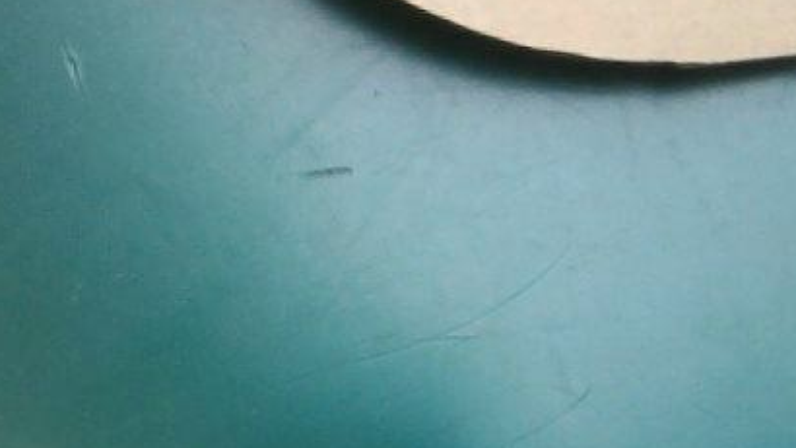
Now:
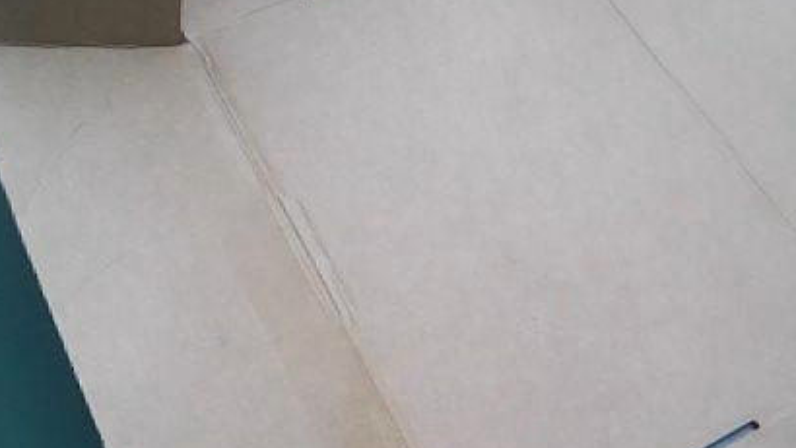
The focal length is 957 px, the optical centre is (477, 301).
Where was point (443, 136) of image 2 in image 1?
out of view
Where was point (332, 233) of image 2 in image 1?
out of view
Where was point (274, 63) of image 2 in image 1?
out of view
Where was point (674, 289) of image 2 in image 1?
out of view
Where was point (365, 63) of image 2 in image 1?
out of view
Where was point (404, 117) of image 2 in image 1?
out of view
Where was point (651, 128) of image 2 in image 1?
out of view
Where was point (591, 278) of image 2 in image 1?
out of view
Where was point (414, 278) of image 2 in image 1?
out of view
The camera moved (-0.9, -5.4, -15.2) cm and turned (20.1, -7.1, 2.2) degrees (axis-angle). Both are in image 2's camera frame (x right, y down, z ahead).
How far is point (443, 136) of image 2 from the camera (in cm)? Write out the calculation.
In image 1: out of view, so can't triangulate
Depth ≈ 42.0 cm
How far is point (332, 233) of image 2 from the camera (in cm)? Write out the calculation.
In image 1: out of view, so can't triangulate
Depth ≈ 40.2 cm
